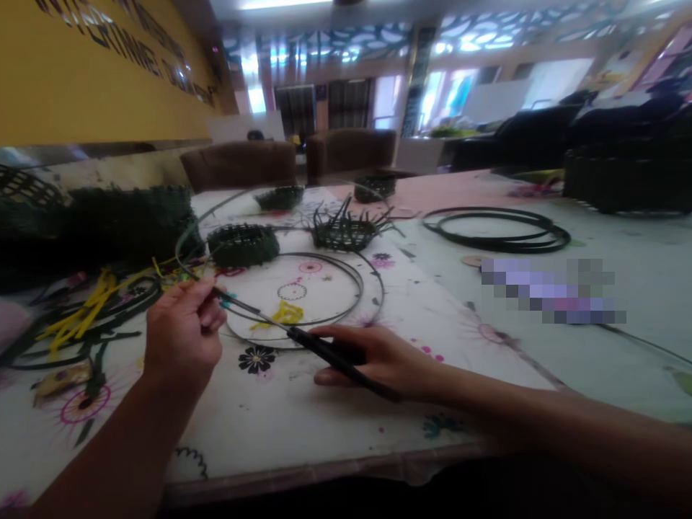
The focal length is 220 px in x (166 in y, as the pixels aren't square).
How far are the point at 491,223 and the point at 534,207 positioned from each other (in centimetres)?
22.6

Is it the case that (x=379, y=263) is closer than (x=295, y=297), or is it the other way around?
(x=295, y=297)

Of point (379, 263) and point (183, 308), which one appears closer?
point (183, 308)

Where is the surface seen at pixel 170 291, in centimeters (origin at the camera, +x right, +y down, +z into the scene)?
(-18.5, 4.6, 20.3)

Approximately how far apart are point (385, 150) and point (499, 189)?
101.7cm

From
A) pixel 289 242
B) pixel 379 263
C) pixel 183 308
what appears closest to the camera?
pixel 183 308

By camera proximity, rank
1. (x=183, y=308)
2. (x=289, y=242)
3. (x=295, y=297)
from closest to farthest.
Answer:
(x=183, y=308) < (x=295, y=297) < (x=289, y=242)

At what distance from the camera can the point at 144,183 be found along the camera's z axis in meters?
1.042

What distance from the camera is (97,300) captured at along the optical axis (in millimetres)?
336

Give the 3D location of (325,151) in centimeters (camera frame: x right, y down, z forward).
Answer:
(-15.4, -97.4, 155.6)

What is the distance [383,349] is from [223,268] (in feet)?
1.366

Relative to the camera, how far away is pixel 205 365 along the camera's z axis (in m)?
0.175

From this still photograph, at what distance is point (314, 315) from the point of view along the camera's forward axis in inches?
14.25

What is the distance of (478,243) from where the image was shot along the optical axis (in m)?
0.620

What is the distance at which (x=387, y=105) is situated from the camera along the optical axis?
14.919ft

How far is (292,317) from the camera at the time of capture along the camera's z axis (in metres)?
0.351

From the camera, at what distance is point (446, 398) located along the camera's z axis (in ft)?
0.670

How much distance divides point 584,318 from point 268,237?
560 millimetres

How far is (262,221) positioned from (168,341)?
2.197 ft

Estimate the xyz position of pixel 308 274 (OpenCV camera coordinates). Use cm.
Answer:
(-8.3, 4.2, 46.9)

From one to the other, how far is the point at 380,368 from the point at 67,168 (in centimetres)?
119.8

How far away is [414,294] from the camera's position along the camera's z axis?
42.3cm
